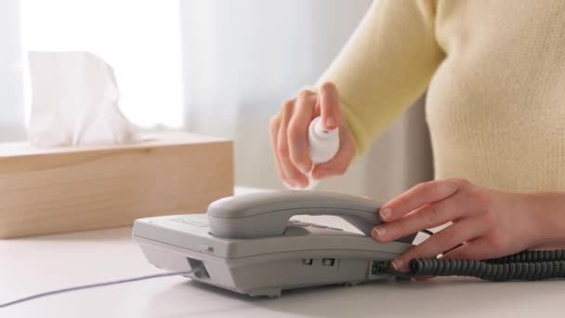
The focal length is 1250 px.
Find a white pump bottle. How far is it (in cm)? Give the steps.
Position in the image: (320, 147)
Edge pixels: (309, 189), (321, 117)
Span in pixels = sqrt((321 - 309)^2 + (189 - 117)^2) = 73 px
Real span: about 7.5 cm
Distance = focal length * real span / span in pixels = 1250 * 7.5 / 73 = 128.4 cm
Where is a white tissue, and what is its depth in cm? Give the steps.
Position in the image: (75, 101)
Edge pixels: (29, 55), (121, 143)
Span in pixels = sqrt((121 - 29)^2 + (143 - 55)^2) = 127 px
Real span: about 13.5 cm
Distance = focal length * real span / span in pixels = 1250 * 13.5 / 127 = 132.9 cm
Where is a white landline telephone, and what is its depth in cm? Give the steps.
Position in the image: (269, 241)
Edge pixels: (138, 241), (412, 238)
Span in pixels = sqrt((412 - 138)^2 + (241 - 238)^2) = 274 px
Real span: about 21.0 cm
Distance = focal length * real span / span in pixels = 1250 * 21.0 / 274 = 95.8 cm
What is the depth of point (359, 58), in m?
1.525
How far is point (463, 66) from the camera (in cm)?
139.8
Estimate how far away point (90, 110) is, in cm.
134.2
